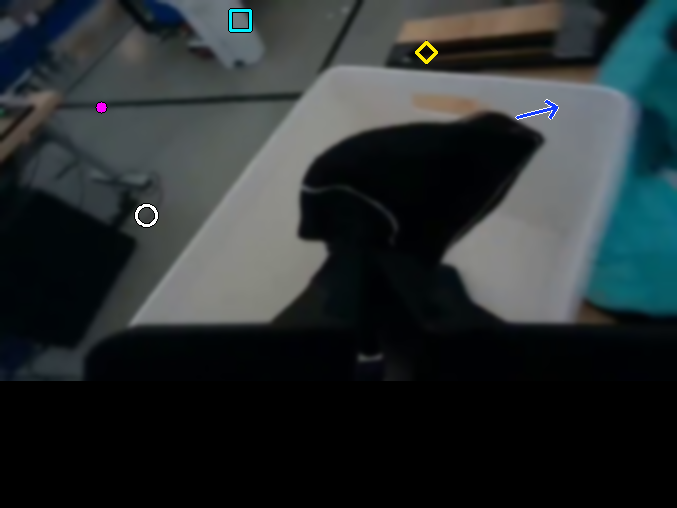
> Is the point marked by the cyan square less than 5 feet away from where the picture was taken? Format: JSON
{"estimate": false}
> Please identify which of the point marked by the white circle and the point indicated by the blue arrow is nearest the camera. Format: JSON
{"estimate": "point indicated by the blue arrow"}
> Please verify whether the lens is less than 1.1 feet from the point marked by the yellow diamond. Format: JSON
{"estimate": false}
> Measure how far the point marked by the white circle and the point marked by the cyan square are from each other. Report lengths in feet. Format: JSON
{"estimate_ft": 5.4}
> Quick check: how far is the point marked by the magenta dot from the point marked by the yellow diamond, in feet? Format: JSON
{"estimate_ft": 13.5}
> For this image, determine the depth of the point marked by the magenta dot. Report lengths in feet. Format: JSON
{"estimate_ft": 12.1}
